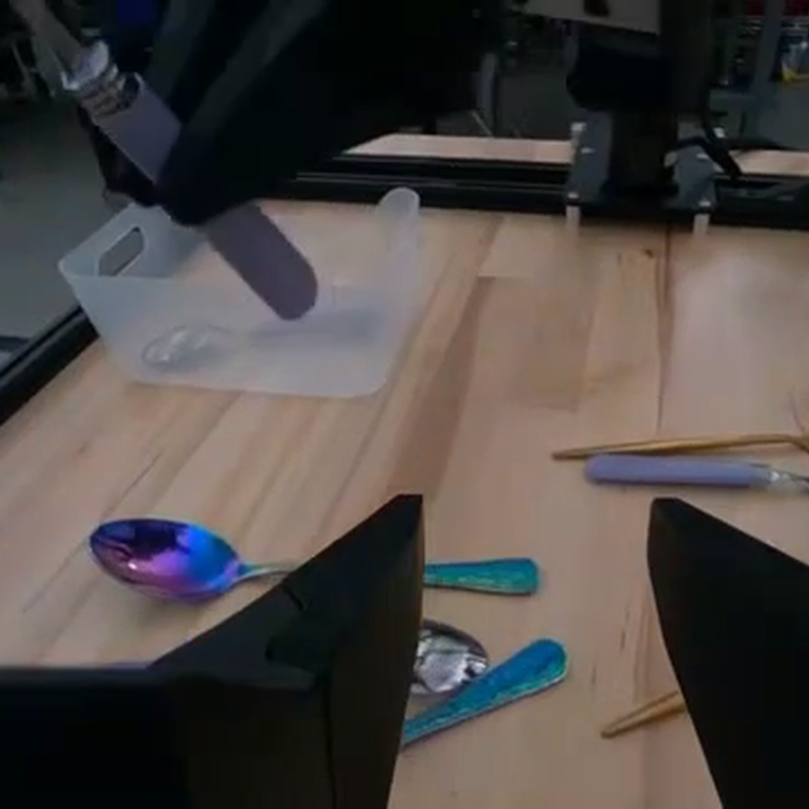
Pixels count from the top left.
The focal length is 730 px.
**Question:** How far does the teal handle at pixel x=508, y=576 sit from the gripper fingertips?
**Answer:** 23.3 cm

